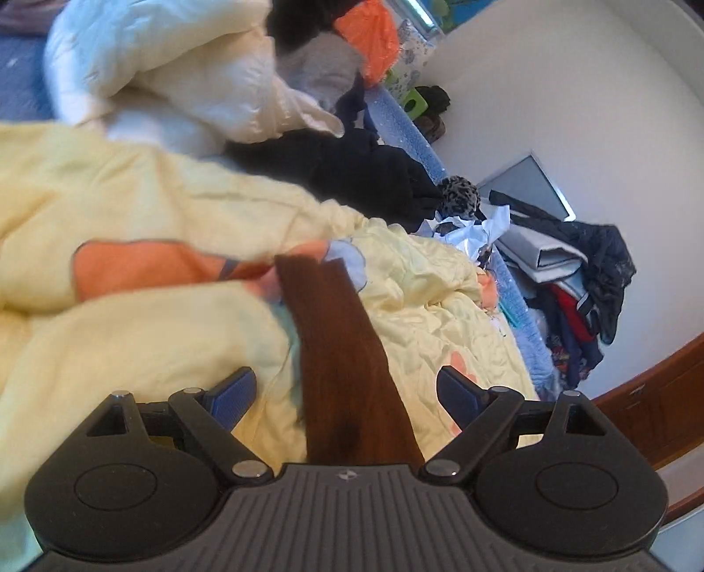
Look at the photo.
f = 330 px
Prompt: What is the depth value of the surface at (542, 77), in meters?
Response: 1.722

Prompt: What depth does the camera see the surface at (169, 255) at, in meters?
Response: 0.130

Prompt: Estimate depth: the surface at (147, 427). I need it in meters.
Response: 0.079

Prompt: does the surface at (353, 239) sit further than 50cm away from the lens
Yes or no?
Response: no

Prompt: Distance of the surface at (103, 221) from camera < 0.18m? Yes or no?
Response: yes

